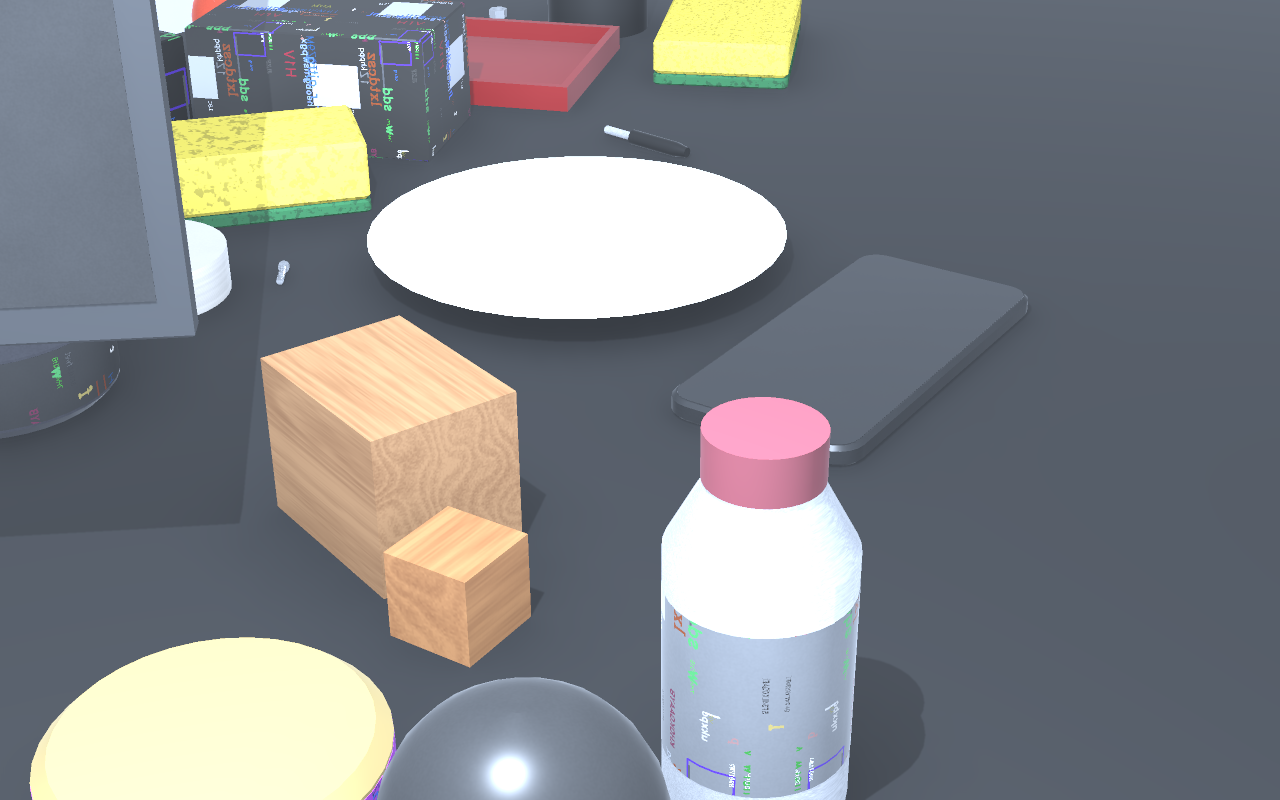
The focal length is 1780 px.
Tell me if the block at (458, 585) would slide into a 10 cm opening without touching the sides. Write 1 for yes and 0 for no.
1
Of the block at (458, 585) and the box at (339, 64), which one is farther from the camera?
The box
